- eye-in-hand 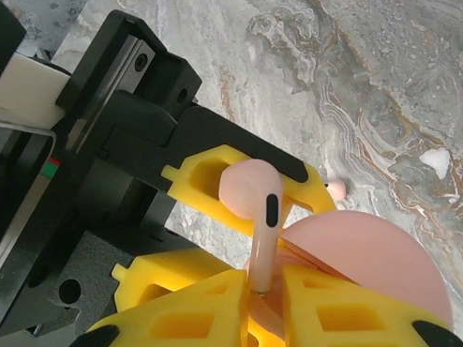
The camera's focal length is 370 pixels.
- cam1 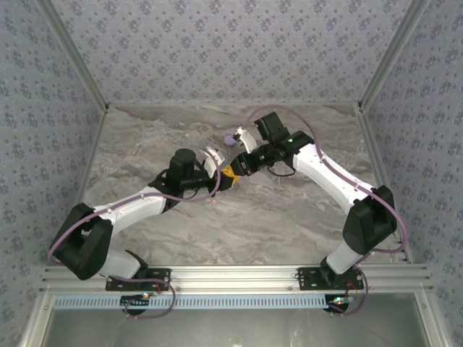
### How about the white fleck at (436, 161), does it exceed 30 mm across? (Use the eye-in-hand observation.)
nope

